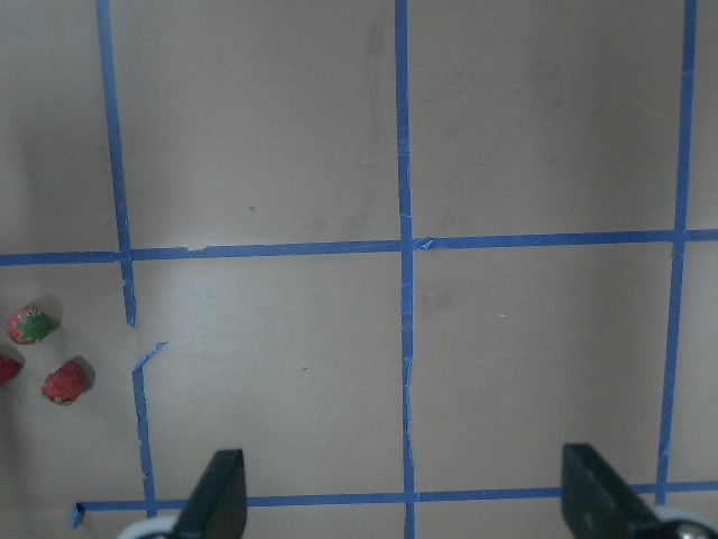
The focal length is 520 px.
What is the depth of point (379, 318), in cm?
46.1
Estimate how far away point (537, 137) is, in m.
0.437
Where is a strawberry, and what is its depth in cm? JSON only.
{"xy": [28, 326], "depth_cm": 43.4}
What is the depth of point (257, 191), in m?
0.444
